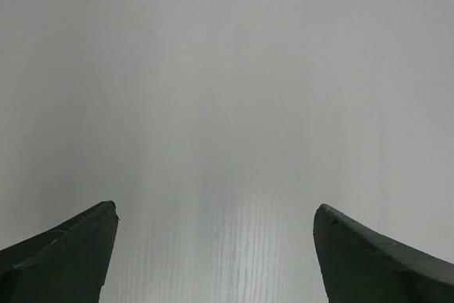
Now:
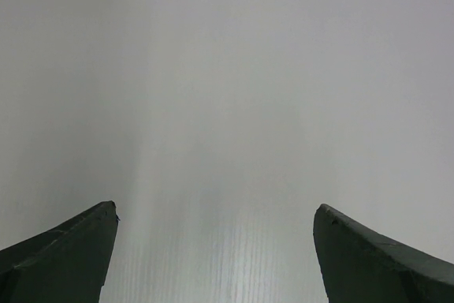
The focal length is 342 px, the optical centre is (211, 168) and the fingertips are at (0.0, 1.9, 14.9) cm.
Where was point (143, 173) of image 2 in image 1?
[143, 164]
